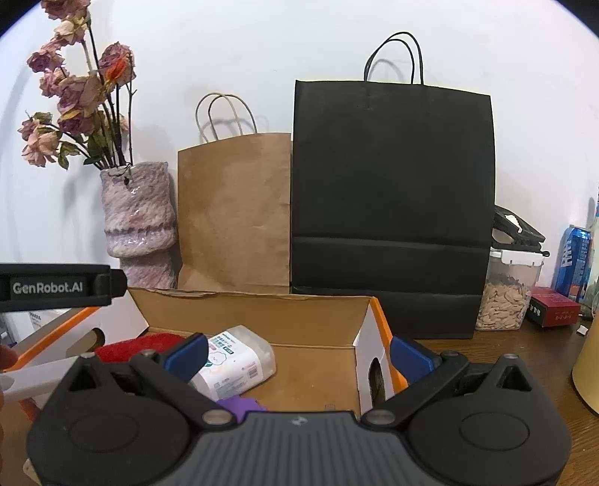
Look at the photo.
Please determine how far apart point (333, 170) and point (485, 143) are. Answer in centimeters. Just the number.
19.3
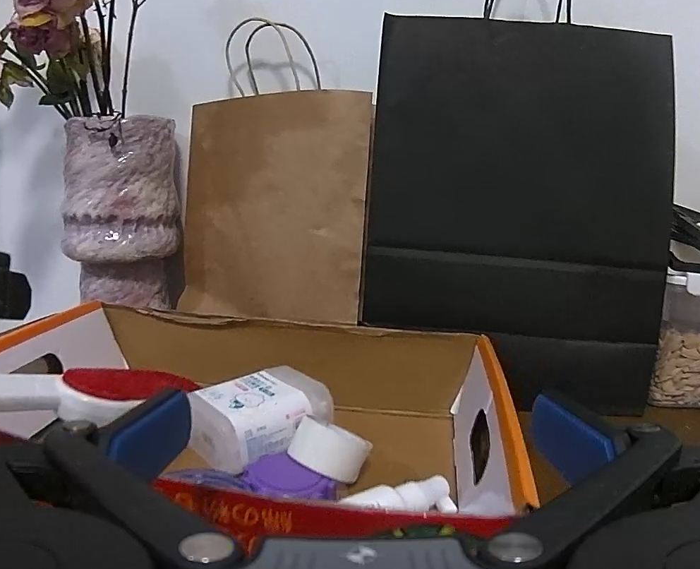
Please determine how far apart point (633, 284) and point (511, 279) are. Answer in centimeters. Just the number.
10.3
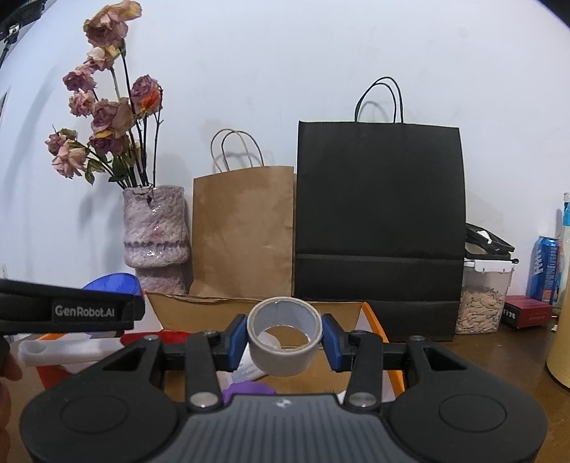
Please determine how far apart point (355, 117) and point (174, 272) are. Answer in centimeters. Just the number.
44.0
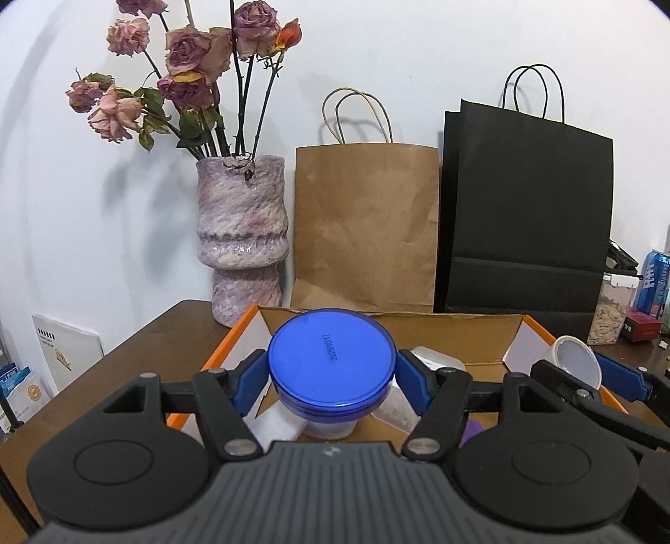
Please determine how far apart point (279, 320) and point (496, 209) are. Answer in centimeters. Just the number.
29.3
